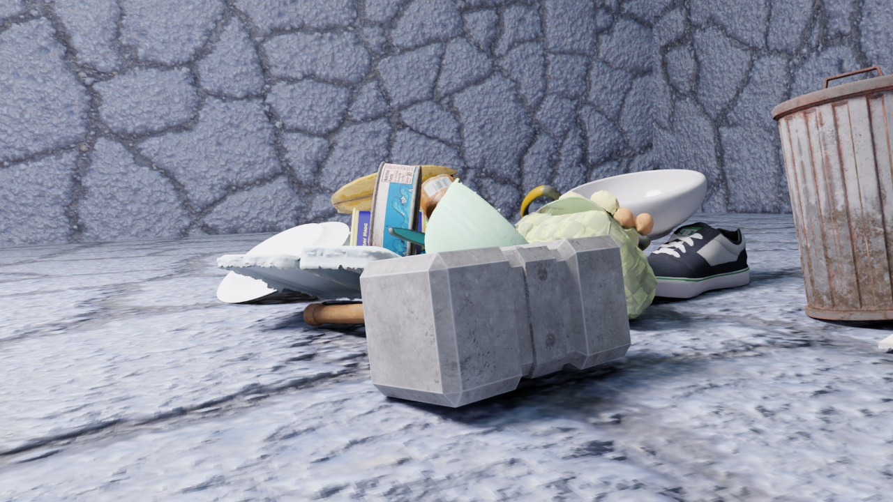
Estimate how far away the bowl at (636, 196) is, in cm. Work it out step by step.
Edge pixels: (571, 191), (704, 175)
Real size: about 17.0 cm
Size in pixels = sqrt((704 - 571)^2 + (191 - 175)^2) = 134 px
Focal length: about 640 px
Distance from the camera = focal length * real size / size in pixels = 640 * 17.0 / 134 = 81.2 cm
